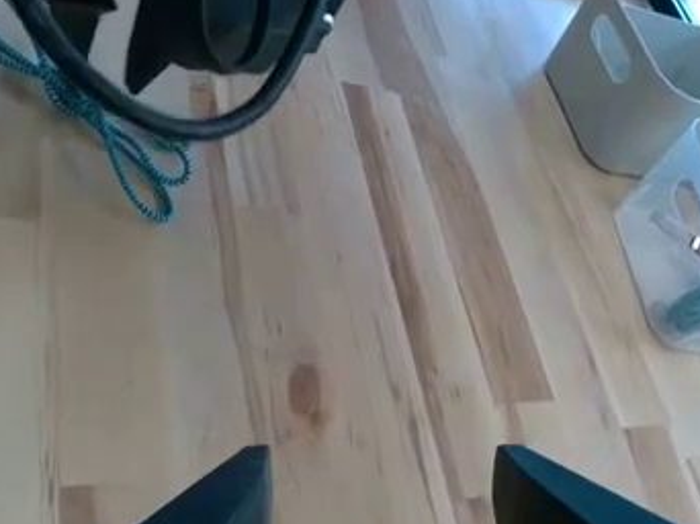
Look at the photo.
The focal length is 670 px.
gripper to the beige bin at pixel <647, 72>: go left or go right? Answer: Right for the beige bin at pixel <647, 72>.
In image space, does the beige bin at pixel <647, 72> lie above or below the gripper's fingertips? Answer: In the image, the beige bin at pixel <647, 72> is above the gripper's fingertips.
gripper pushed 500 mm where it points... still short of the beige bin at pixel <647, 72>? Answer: No.
